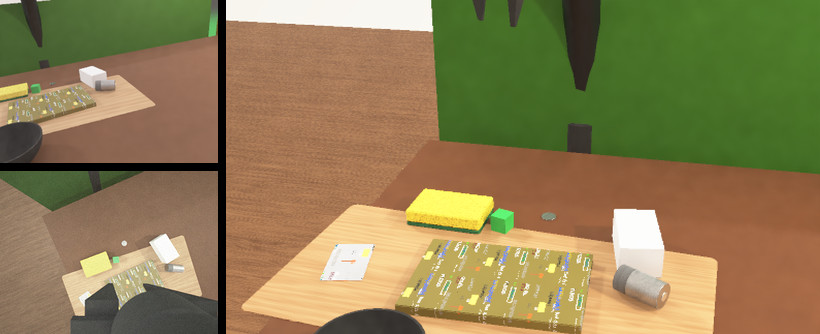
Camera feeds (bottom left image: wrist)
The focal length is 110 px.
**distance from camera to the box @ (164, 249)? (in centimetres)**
41 cm

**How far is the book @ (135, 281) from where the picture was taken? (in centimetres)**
45 cm

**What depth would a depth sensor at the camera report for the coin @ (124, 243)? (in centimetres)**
45 cm

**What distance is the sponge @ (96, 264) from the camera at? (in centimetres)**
43 cm

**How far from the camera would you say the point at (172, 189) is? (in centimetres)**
44 cm

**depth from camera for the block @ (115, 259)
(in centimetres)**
43 cm

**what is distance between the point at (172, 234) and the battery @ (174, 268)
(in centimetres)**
14 cm

